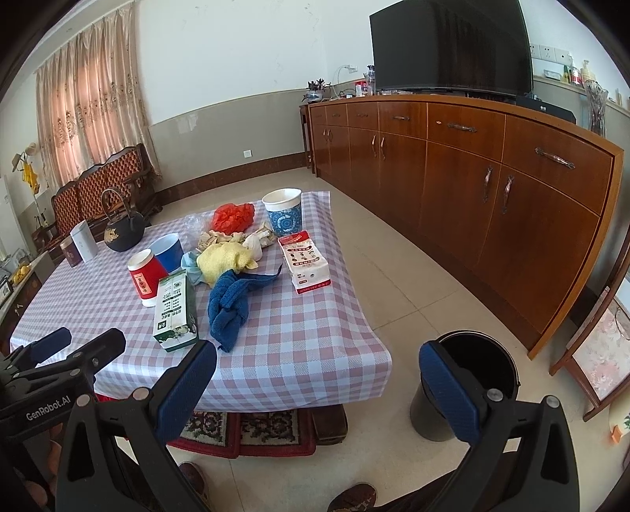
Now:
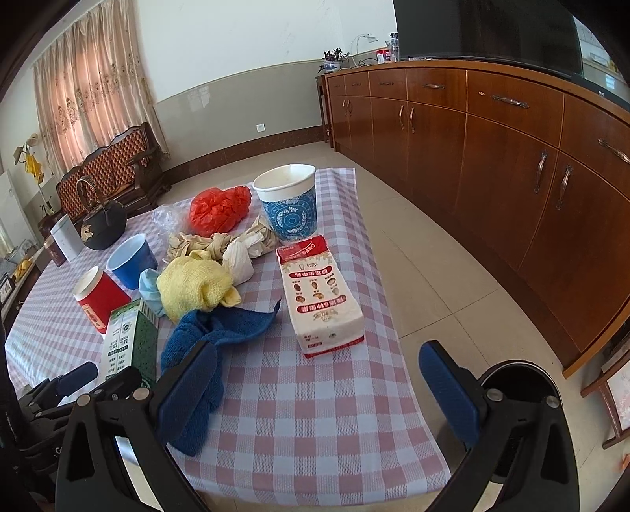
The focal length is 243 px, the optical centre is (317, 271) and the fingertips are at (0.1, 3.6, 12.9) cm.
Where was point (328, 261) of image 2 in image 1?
[309, 243]
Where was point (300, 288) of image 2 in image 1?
[293, 255]
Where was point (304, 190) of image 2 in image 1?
[294, 204]
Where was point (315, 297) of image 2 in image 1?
[302, 259]
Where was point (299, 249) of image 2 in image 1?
[292, 238]
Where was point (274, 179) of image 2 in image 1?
[275, 197]
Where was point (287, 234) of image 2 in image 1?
[283, 233]
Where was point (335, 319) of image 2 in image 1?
[313, 266]
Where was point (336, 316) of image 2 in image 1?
[314, 265]
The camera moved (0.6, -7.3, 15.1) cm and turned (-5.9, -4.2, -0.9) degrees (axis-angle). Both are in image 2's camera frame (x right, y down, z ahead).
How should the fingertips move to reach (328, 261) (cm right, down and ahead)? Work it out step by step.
Same point in image 1: (309, 243)
Lens distortion: small
Corrected for the turn = (309, 243) rotated by (5.9, 4.2, 0.9) degrees = (328, 217)
Disparity in y = 217 - 261 = -44 px
Pixels from centre = 217 - 271 = -54 px
Depth = (focal length · move down - pixels from centre · move ahead) / disparity = (243 · (-7.3) - (-54) · 15.1) / (-44) = (-1773.9 - (-815.4)) / (-44) = -958.5 / (-44) = 21.8 cm
Right of the camera = (x - centre x) · depth / focal length = (328 - 317) · 21.8 / 243 = 1.0 cm
Down from the camera = (y - centre y) · depth / focal length = (261 - 271) · 21.8 / 243 = -0.9 cm
Offset = (right, down, depth) - fingertips = (1.0, -0.9, 21.8) - (0.1, 3.6, 12.9) = (0.9, -4.5, 8.9) cm
Between the fingers? no
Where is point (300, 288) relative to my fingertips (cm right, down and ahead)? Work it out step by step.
Same point in image 1: (293, 255)
Lens distortion: small
Corrected for the turn = (293, 255) rotated by (5.9, 4.2, 0.9) degrees = (311, 229)
Disparity in y = 229 - 288 = -59 px
Pixels from centre = 229 - 271 = -42 px
Depth = (focal length · move down - pixels from centre · move ahead) / disparity = (243 · (-7.3) - (-42) · 15.1) / (-59) = (-1773.9 - (-634.2)) / (-59) = -1139.7 / (-59) = 19.3 cm
Right of the camera = (x - centre x) · depth / focal length = (300 - 317) · 19.3 / 243 = -1.4 cm
Down from the camera = (y - centre y) · depth / focal length = (288 - 271) · 19.3 / 243 = 1.4 cm
Offset = (right, down, depth) - fingertips = (-1.4, 1.4, 19.3) - (0.1, 3.6, 12.9) = (-1.5, -2.2, 6.4) cm
Between the fingers? no
